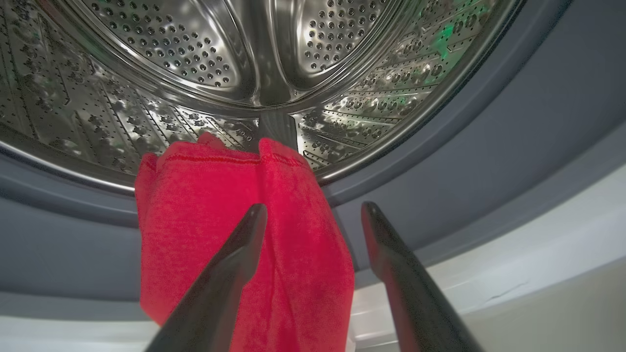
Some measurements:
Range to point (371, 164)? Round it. From where the picture was taken, point (371, 164) is about 0.16 meters away.
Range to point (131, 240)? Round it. From where the picture was taken, point (131, 240) is about 0.17 meters away.
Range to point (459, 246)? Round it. From where the picture was taken, point (459, 246) is about 0.11 meters away.
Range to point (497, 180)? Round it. From where the picture was taken, point (497, 180) is about 0.09 meters away.
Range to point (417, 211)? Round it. From where the picture was taken, point (417, 211) is about 0.12 meters away.
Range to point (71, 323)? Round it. From where the picture was taken, point (71, 323) is about 0.13 meters away.
